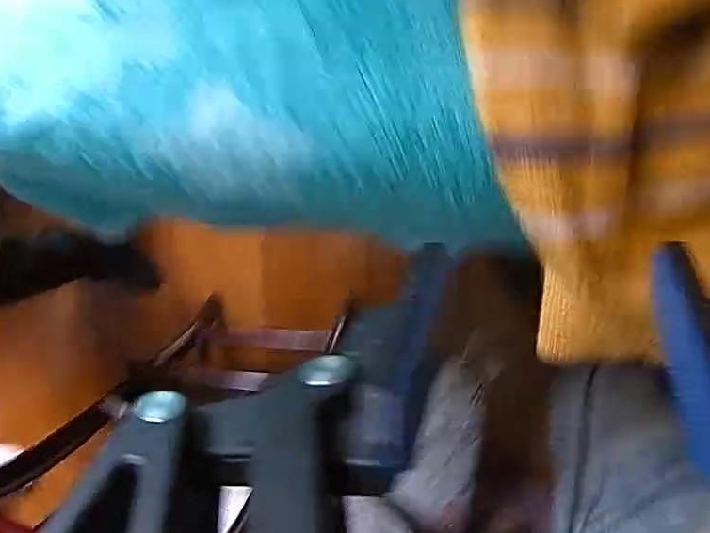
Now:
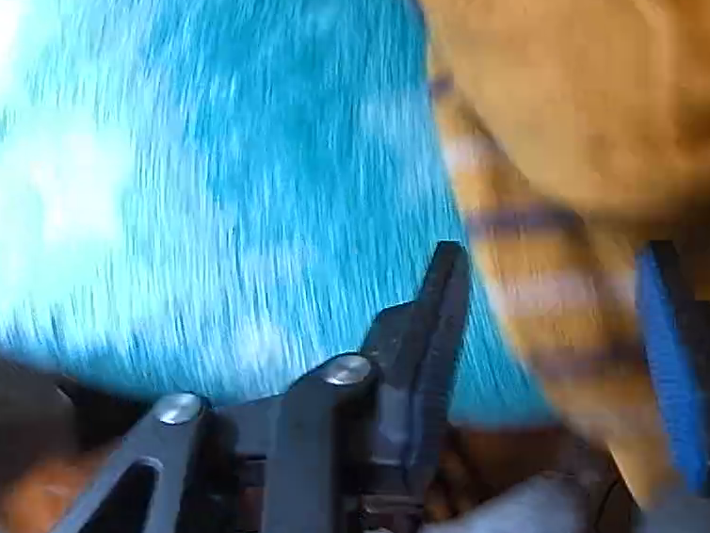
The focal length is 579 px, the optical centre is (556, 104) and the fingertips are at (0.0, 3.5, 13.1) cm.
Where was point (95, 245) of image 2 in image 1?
[52, 13]
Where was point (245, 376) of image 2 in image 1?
[196, 149]
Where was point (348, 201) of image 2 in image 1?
out of view
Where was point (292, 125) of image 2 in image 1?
out of view
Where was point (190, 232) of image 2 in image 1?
out of view
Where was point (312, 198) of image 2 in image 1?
out of view
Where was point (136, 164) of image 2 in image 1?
out of view
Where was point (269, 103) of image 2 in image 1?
out of view
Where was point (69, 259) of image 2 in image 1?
[19, 33]
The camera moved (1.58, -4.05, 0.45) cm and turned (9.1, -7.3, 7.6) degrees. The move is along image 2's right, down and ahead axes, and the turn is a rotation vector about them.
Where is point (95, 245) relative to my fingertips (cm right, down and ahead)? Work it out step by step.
Match in image 1: (52, 13)
Lens distortion: too large to triangulate
Estimated depth ≈ 17.1 cm
Right of the camera ≈ -18.3 cm
Down from the camera ≈ 5.6 cm
Offset = (right, down, depth) - fingertips = (-18.3, 5.6, 17.1) - (0.0, 3.5, 13.1) = (-18.3, 2.1, 4.0) cm
Between the fingers? no
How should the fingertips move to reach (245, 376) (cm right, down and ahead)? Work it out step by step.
Match in image 1: (196, 149)
Lens distortion: too large to triangulate
Estimated depth ≈ 17.1 cm
Right of the camera ≈ -11.3 cm
Down from the camera ≈ 9.9 cm
Offset = (right, down, depth) - fingertips = (-11.3, 9.9, 17.1) - (0.0, 3.5, 13.1) = (-11.3, 6.4, 4.0) cm
Between the fingers? no
